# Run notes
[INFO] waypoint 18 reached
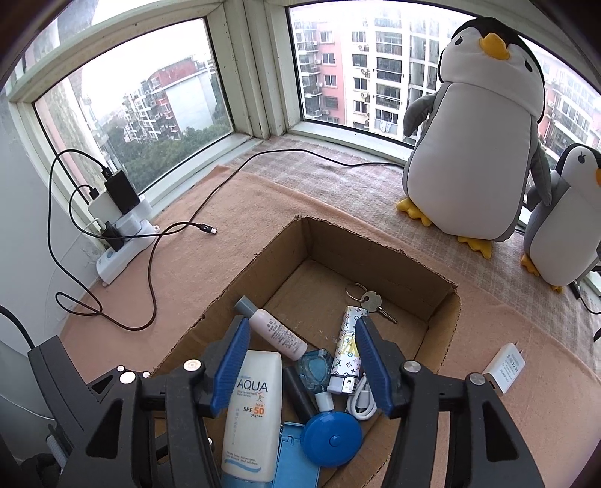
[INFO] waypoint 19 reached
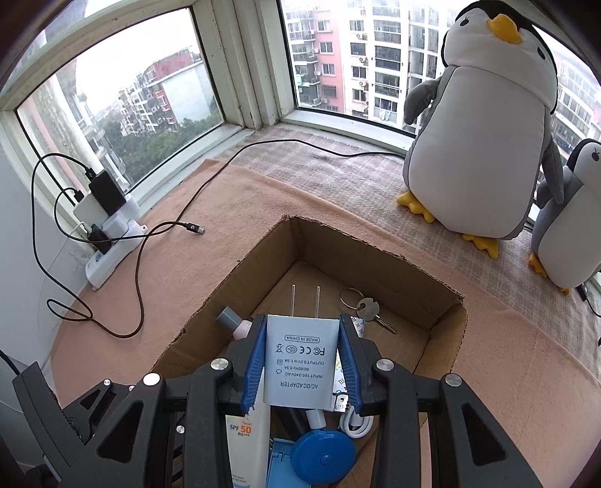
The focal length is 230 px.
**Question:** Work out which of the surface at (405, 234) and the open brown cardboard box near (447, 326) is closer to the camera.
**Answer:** The open brown cardboard box near (447, 326)

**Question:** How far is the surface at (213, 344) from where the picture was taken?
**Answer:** 187 mm

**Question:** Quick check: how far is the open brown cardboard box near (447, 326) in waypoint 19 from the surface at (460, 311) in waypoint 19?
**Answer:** 20 mm

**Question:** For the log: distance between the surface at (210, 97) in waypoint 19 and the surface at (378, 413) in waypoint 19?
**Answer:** 540 mm

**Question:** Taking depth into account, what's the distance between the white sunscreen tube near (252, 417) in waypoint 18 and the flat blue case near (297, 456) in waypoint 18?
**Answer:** 52 mm

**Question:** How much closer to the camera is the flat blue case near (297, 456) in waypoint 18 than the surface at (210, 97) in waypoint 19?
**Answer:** 229 mm

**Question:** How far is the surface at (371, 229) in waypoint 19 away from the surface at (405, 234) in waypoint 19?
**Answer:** 42 mm

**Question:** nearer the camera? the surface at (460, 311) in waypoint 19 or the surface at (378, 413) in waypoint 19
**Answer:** The surface at (378, 413) in waypoint 19

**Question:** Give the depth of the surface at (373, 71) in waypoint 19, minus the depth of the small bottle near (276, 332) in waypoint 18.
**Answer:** 91 mm

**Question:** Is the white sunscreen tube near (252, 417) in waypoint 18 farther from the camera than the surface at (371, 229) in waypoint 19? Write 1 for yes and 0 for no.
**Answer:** 0

